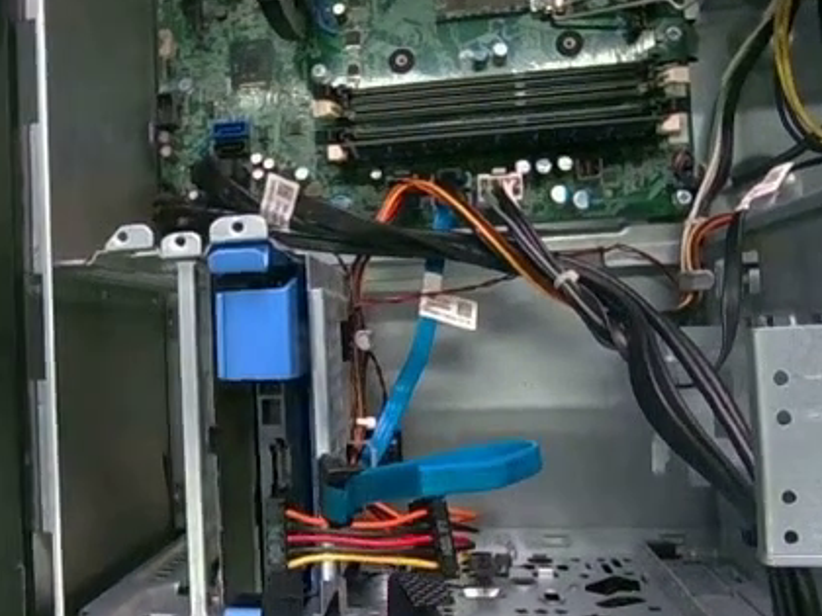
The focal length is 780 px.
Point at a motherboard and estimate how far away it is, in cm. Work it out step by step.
Pixel: (392, 4)
Edges: (159, 26), (691, 26)
Span in pixels = 691 - 159 = 532 px
Actual span ≈ 24.8 cm
Distance from the camera = focal length · actual span / span in pixels = 780 · 24.8 / 532 = 36.4 cm
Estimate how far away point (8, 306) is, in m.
0.23
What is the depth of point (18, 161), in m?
0.23
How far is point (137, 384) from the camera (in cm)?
35.0
